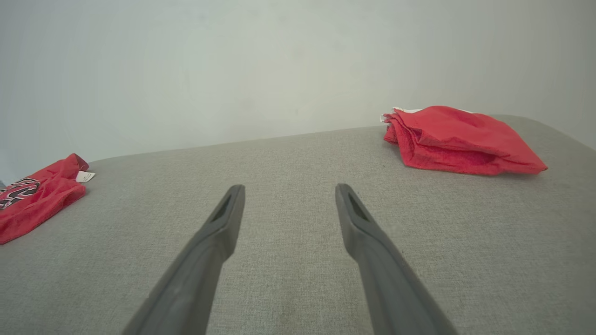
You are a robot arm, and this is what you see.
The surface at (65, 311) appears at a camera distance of 0.200 m.
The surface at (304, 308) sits 0.172 m from the camera.
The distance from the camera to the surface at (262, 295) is 0.185 m.
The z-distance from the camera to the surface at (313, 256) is 0.205 m.
